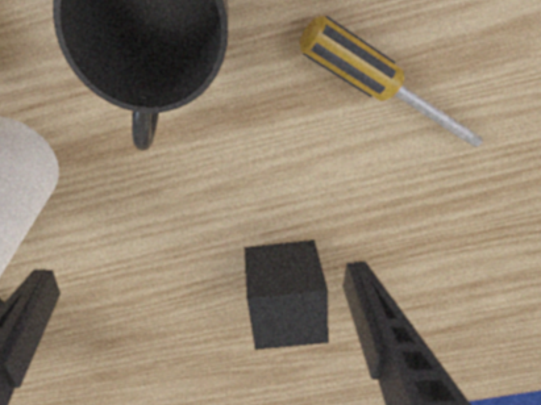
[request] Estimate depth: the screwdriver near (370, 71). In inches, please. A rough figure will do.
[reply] 11 inches.
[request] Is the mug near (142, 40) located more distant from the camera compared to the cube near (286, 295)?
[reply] No.
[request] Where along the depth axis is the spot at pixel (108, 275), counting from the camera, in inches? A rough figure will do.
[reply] 15 inches.
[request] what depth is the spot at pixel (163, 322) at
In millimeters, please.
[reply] 414 millimeters.
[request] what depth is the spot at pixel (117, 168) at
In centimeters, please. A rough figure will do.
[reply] 32 centimeters.
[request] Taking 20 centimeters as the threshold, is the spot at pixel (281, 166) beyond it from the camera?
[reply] Yes.
